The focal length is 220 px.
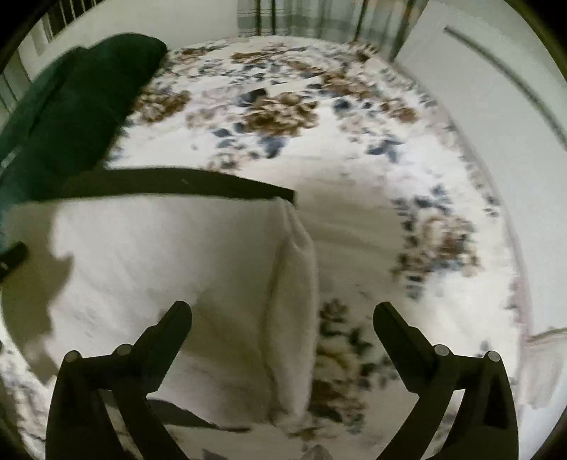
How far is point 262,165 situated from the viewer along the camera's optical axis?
0.30 meters

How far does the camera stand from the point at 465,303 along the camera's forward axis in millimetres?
234

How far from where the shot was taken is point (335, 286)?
250 mm

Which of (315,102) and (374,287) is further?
(315,102)

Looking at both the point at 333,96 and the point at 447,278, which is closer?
the point at 447,278

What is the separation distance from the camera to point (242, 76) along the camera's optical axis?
39.5 centimetres

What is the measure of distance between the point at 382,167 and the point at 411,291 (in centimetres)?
19.3

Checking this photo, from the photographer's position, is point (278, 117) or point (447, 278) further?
point (278, 117)

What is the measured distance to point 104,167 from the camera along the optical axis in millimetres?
305

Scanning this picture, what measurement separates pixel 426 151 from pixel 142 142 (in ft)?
1.78

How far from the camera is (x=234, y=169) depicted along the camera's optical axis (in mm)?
298

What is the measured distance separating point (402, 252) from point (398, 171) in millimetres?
137

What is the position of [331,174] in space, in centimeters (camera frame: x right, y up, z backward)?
(6.8, 9.1, -29.9)

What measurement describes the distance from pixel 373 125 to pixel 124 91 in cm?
60.9

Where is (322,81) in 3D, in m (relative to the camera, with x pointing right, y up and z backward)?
(0.085, 0.350, -0.392)

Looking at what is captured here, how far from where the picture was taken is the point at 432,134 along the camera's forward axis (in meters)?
0.35

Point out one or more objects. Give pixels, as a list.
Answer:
- dark garment [177, 184]

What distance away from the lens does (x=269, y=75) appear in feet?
1.29
